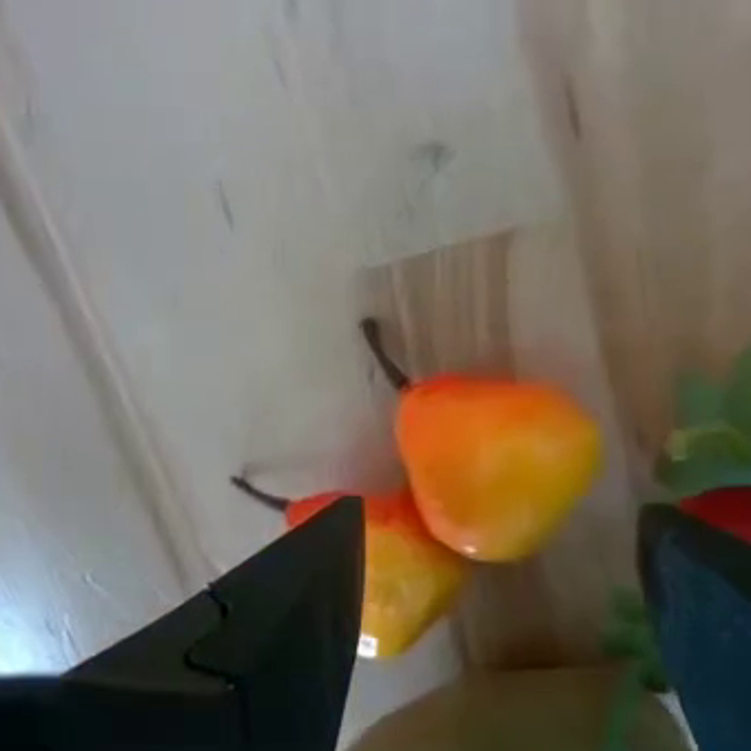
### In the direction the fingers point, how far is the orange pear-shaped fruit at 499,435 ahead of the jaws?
approximately 0.7 cm

